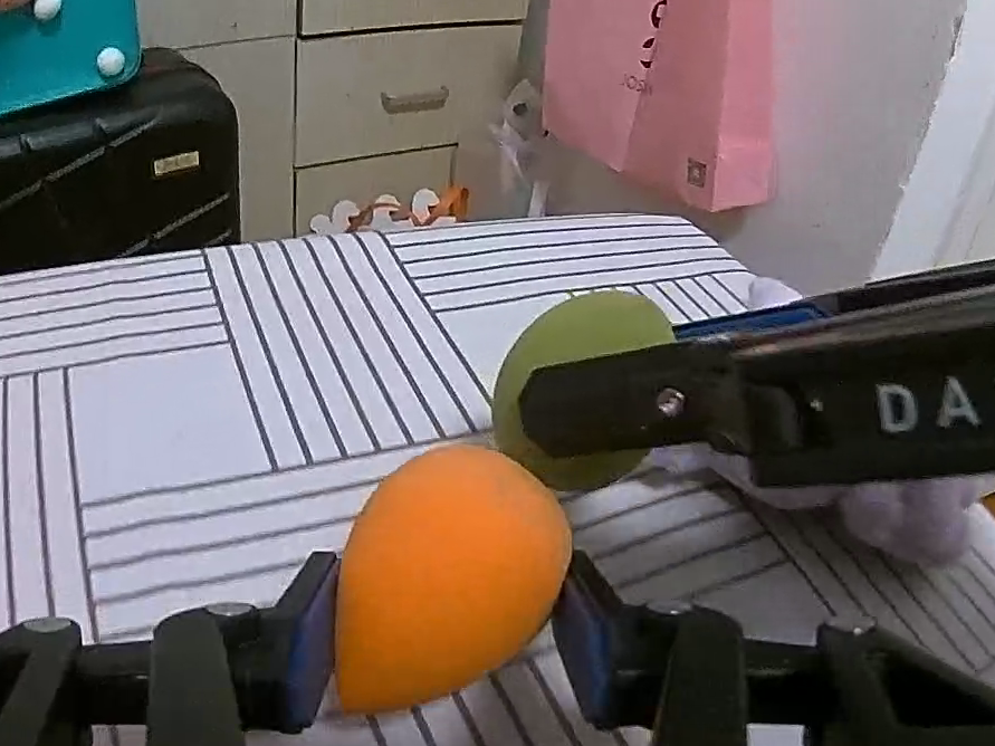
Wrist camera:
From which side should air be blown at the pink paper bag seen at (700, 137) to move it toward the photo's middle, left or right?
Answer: right
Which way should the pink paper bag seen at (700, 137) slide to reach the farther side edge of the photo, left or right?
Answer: left
